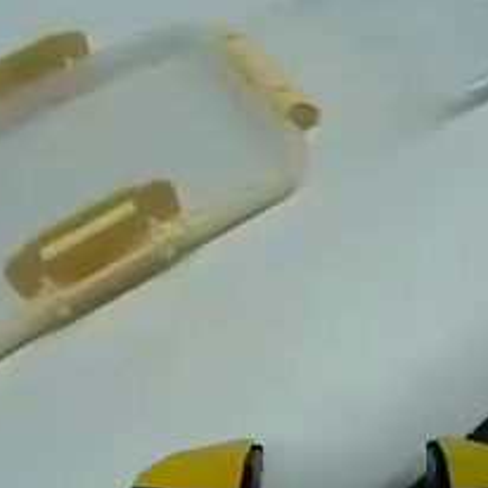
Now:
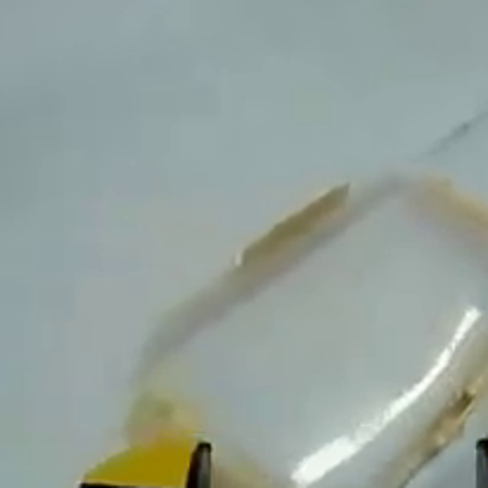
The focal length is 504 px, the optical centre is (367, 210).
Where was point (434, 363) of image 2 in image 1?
hidden
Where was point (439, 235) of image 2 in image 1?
[197, 97]
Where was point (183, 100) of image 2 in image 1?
out of view
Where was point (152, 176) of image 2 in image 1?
out of view
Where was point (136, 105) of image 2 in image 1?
out of view
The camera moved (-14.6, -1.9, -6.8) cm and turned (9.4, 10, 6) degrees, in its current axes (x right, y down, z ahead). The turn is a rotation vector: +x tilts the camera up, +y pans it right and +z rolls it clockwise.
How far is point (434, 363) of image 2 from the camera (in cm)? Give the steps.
In image 1: hidden, so can't triangulate
Estimated depth ≈ 20.2 cm
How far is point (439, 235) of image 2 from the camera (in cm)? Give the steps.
In image 1: (197, 97)
Lens distortion: too large to triangulate
Estimated depth ≈ 25.8 cm
